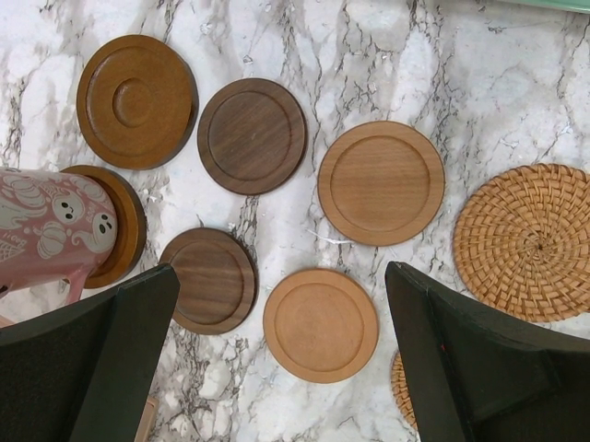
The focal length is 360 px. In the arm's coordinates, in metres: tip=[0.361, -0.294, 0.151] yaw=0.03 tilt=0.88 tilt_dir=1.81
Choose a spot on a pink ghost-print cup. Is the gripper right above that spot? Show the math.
Pink ghost-print cup: pixel (58, 218)
Going straight down, the gripper lands at: (330, 246)
Gap right in the picture ~ -0.176 m
Gap up in the picture ~ 0.022 m
Picture right, in the arm's axes = (cos(yaw), sin(yaw)) = (cos(0.03), sin(0.03)) = (1.000, 0.030)
Picture up, in the arm's axes = (-sin(yaw), cos(yaw)) = (-0.030, 1.000)
Move = gap right * picture right + gap up * picture up = -0.176 * (1.000, 0.030) + 0.022 * (-0.030, 1.000) = (-0.177, 0.017) m
New position = tip + move = (0.361, -0.294) + (-0.177, 0.017) = (0.184, -0.277) m
Distance to move = sqrt((-0.177)**2 + 0.017**2) = 0.178 m
Lined up (within 0.02 m)? 0.178 >= 0.02, so no
